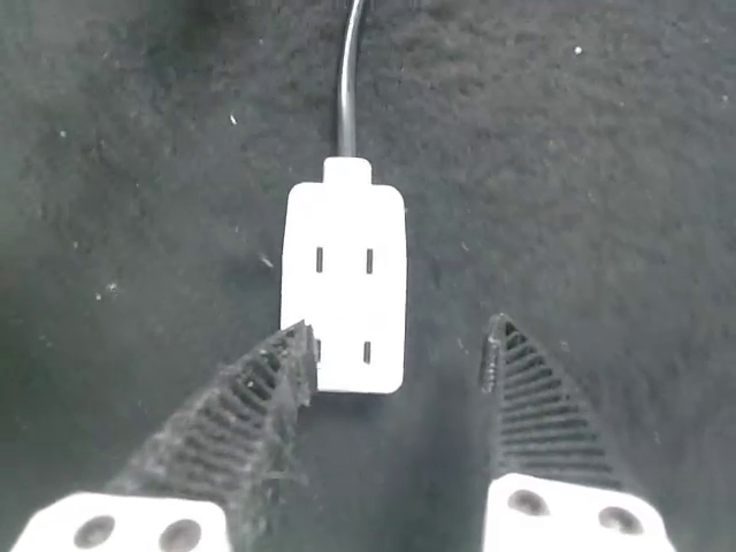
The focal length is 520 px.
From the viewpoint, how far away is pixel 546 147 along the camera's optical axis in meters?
0.145

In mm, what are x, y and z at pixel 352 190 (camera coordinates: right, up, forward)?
(-2, 20, 132)

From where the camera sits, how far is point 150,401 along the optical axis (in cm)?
13.9

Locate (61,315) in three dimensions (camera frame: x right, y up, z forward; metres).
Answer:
(-0.079, -0.012, 0.138)

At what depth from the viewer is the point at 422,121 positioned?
14.3 centimetres

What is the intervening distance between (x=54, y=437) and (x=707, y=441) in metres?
0.179

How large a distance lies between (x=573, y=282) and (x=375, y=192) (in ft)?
0.202

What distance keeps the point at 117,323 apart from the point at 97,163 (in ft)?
0.140

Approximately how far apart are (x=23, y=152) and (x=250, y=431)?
10.1cm

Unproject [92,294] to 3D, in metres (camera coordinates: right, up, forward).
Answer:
(-0.071, -0.007, 0.138)

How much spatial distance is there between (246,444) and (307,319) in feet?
0.139

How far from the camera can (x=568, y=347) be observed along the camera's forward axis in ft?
0.478

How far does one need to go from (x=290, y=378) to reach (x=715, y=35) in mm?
151

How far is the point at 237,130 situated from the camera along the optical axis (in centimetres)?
14.0

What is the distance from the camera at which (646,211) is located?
14.7 centimetres

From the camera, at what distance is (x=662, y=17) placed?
0.147 m

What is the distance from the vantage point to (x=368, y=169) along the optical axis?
0.447ft

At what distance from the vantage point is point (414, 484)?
0.144 meters
